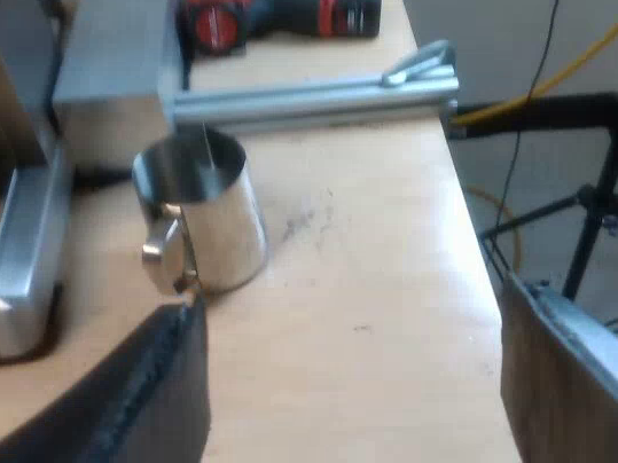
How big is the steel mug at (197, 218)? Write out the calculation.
Physical span ~ 10.9 cm
Endpoints: (180, 132), (212, 291)
Span in the image = sqrt((212 - 180)**2 + (291 - 132)**2) = 162 px
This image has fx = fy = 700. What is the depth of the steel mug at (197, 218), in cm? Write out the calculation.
Distance from the camera = focal length * physical span / span in the image = 700 * 10.9 / 162 = 47.1 cm
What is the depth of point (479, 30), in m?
1.436
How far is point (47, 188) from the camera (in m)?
0.485
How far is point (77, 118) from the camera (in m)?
0.522
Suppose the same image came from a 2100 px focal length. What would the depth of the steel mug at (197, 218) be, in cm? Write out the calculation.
Distance from the camera = focal length * physical span / span in the image = 2100 * 10.9 / 162 = 141.3 cm
